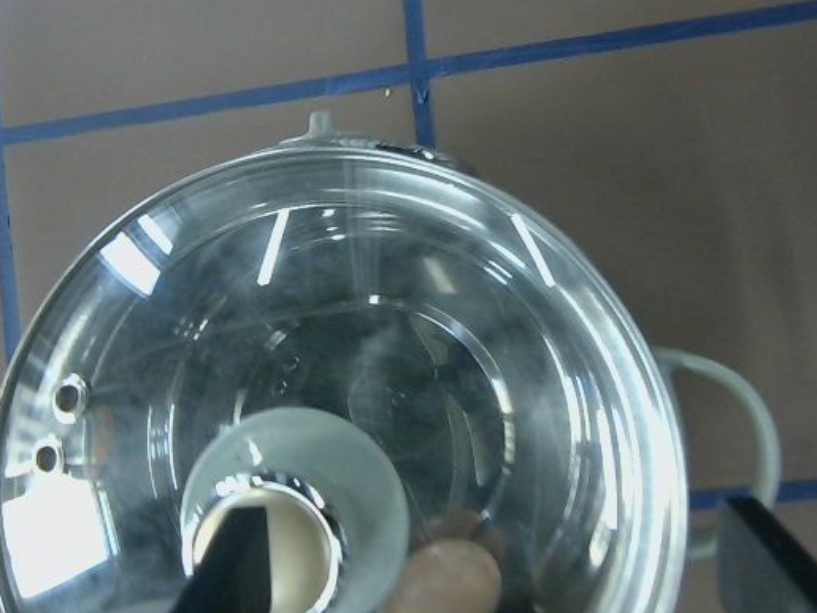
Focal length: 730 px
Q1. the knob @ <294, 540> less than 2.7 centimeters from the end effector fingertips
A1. No

